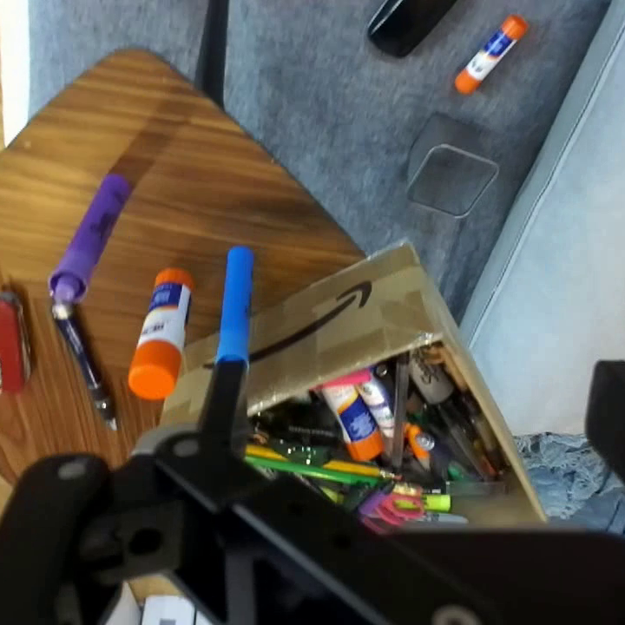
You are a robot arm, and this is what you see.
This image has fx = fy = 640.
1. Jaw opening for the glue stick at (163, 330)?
0.026 meters
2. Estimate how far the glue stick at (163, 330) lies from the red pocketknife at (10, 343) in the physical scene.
0.147 meters
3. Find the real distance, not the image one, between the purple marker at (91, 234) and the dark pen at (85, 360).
0.159 meters
